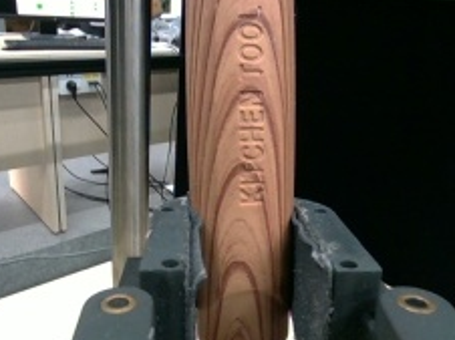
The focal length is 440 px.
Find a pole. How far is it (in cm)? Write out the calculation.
Position in the image: (127, 113)
Edges: (110, 123), (148, 123)
Span in pixels = 148 − 110 = 38 px
Physical span ≈ 1.8 cm
Distance from the camera = focal length × physical span ÷ span in pixels = 440 × 1.8 ÷ 38 = 20.8 cm
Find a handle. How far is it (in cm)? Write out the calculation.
Position in the image: (242, 151)
Edges: (188, 165), (294, 165)
Span in pixels = 294 − 188 = 106 px
Physical span ≈ 2.5 cm
Distance from the camera = focal length × physical span ÷ span in pixels = 440 × 2.5 ÷ 106 = 10.4 cm
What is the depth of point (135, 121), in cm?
20.0
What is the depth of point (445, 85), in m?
1.059
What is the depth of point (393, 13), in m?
1.127
